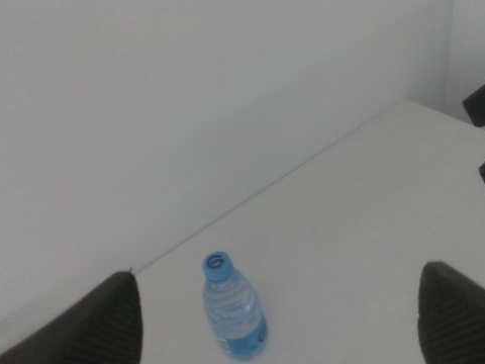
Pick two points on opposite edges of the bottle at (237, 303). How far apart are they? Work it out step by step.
Physical span: about 6.1 cm
Endpoints: (207, 313), (256, 297)
Span in the image = sqrt((256 - 207)^2 + (313 - 297)^2) = 52 px
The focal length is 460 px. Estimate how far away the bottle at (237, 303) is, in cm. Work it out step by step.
Distance = focal length * physical span / span in the image = 460 * 6.1 / 52 = 54.0 cm
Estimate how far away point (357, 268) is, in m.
0.668
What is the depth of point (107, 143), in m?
0.596
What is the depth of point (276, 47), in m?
0.691
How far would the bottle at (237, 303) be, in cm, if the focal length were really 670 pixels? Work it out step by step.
Distance = focal length * physical span / span in the image = 670 * 6.1 / 52 = 78.6 cm
